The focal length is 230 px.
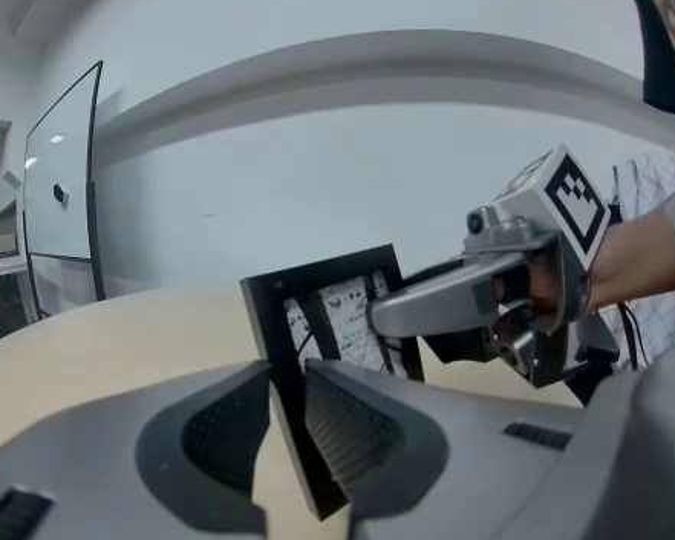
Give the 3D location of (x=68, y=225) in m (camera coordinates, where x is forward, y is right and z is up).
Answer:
(0.561, -1.149, 0.173)

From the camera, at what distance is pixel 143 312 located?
1.417 feet

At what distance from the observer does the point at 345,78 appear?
2.062ft

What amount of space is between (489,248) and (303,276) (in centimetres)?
15.1

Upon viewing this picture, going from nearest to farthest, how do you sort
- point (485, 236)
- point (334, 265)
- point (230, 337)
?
point (334, 265), point (485, 236), point (230, 337)

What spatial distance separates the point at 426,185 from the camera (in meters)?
0.683

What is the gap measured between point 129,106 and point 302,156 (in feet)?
2.596

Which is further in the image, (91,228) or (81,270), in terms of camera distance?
(81,270)

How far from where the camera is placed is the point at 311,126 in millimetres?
678

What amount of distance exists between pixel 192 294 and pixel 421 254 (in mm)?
710

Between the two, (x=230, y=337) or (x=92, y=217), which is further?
(x=92, y=217)

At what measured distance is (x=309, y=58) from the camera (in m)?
0.554

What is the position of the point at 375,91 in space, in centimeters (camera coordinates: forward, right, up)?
(63.1, 15.1, 56.5)

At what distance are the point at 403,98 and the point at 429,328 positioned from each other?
0.771 metres

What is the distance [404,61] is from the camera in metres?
0.590

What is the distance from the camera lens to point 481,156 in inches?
25.34

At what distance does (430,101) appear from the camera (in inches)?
24.51
